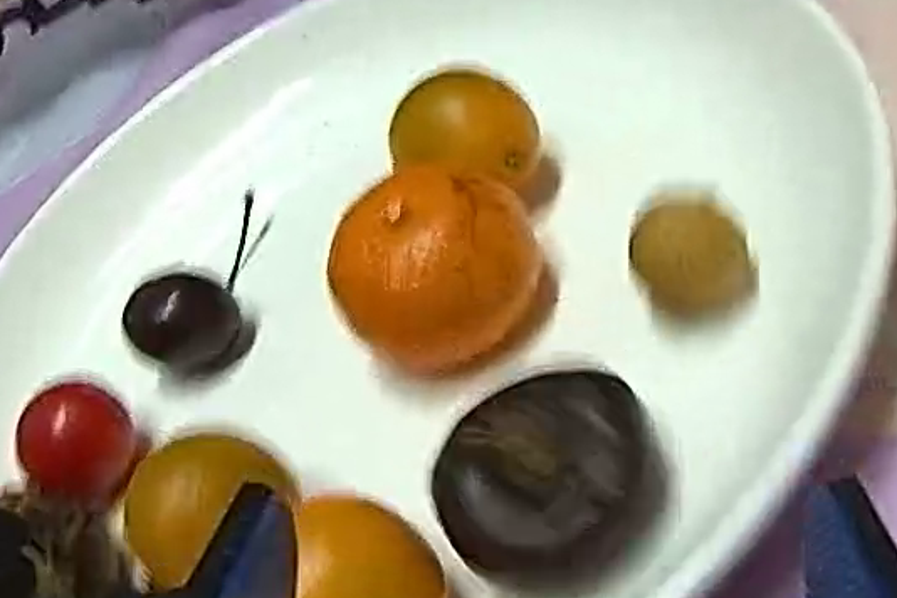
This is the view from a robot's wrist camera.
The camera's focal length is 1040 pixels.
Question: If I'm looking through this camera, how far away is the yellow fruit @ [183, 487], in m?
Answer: 0.181 m

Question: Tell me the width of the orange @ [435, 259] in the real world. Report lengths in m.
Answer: 0.045 m

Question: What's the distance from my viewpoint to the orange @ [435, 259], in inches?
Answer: 8.3 in

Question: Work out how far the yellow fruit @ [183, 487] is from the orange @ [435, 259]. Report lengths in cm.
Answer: 6.8 cm

